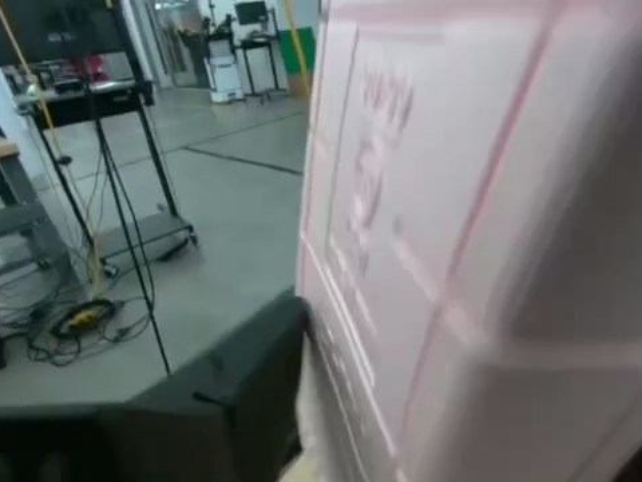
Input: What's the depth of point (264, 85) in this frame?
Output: 559 cm
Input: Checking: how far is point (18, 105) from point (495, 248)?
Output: 271 cm
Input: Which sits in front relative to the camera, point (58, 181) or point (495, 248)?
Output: point (495, 248)
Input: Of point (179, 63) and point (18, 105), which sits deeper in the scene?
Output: point (179, 63)
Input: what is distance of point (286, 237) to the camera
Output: 270 cm
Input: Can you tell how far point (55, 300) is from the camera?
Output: 236 cm
